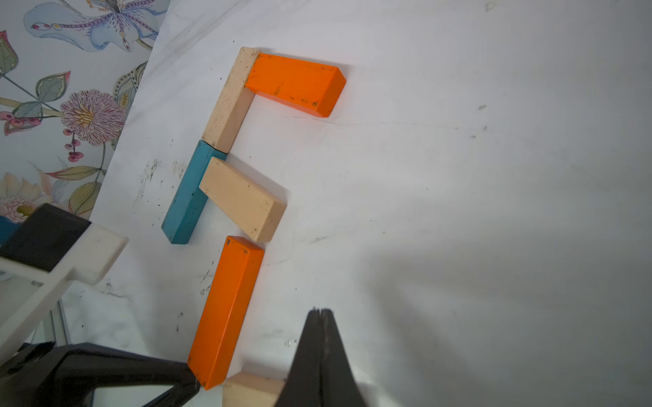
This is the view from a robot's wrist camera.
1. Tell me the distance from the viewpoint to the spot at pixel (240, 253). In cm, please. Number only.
15.4
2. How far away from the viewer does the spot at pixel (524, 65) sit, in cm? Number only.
10.2
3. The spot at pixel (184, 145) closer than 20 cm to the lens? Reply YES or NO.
NO
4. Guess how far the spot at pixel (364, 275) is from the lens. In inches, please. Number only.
4.8
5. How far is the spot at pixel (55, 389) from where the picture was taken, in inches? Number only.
4.3
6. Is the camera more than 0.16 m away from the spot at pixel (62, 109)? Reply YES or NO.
YES
